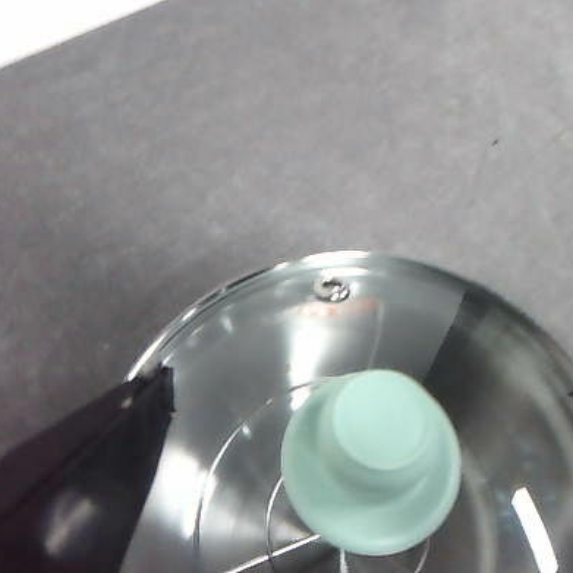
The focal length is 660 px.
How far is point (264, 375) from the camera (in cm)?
22.7
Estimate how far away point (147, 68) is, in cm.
50.2
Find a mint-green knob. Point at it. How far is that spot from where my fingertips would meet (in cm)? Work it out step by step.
Where the fingertips would meet: pixel (384, 381), depth ≈ 12.3 cm
Mint-green knob: pixel (371, 460), depth ≈ 16.4 cm
Ahead = object depth - fingertip depth = 16.4 - 12.3 = 4.1 cm
Right of the fingertips ≈ -0.3 cm
Down from the fingertips ≈ 2.9 cm
Total distance = sqrt(ahead^2 + right^2 + down^2) = sqrt(4.1^2 + (-0.3)^2 + 2.9^2) = 5.0 cm
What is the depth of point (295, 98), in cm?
50.2
